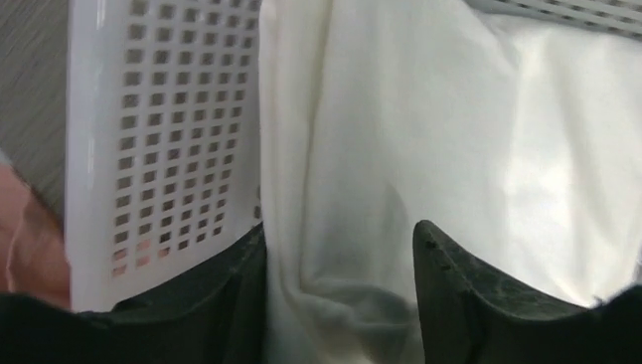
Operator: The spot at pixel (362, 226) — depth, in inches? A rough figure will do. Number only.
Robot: 6
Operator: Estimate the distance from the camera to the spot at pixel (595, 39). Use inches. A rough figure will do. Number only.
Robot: 7
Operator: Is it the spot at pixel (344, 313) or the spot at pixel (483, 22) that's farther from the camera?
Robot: spot at pixel (483, 22)
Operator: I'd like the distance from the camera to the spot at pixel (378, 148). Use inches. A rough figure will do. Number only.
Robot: 6
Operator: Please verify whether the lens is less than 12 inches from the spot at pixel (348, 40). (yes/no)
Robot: yes
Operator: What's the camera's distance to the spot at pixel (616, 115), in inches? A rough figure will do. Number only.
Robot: 7
